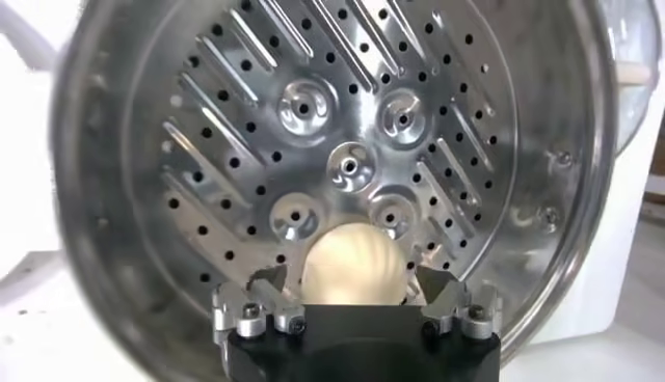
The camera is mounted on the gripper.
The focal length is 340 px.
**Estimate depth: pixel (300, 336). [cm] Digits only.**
14.4

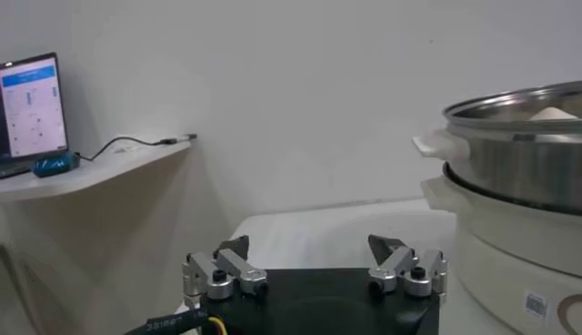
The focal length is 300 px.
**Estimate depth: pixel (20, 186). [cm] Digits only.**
45.9

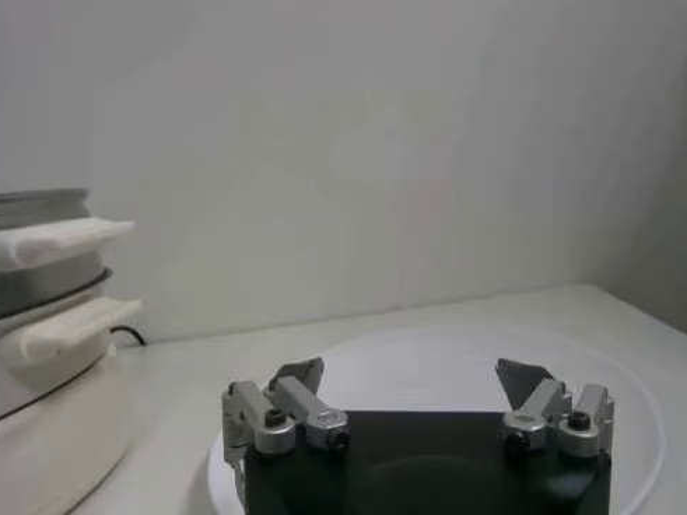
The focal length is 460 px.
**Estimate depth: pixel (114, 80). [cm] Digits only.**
63.7

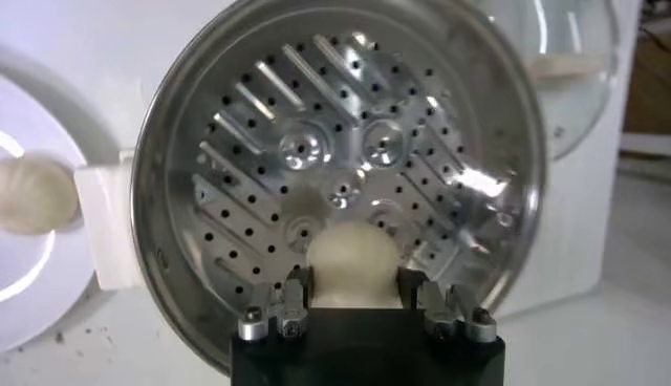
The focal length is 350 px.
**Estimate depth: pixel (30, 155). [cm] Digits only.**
34.4

